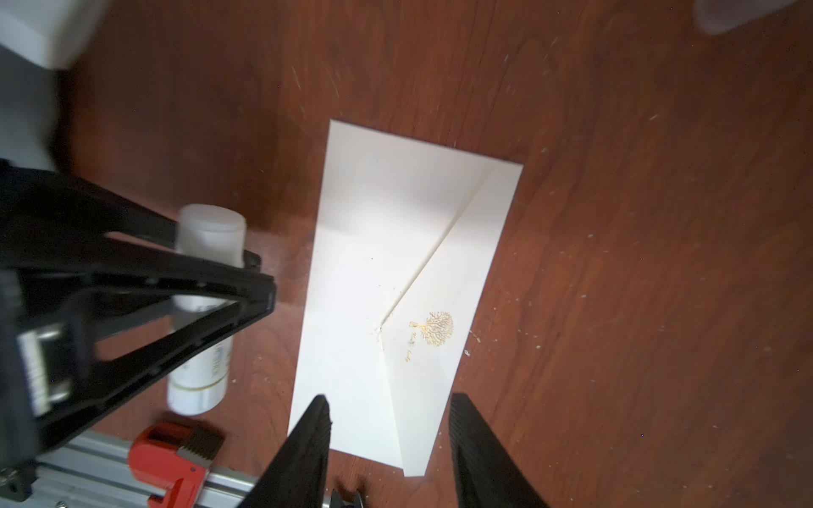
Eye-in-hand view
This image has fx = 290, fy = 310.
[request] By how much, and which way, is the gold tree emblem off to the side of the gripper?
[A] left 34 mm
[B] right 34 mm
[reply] [B] right 34 mm
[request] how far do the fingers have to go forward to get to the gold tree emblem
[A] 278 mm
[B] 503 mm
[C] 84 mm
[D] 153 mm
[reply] [C] 84 mm
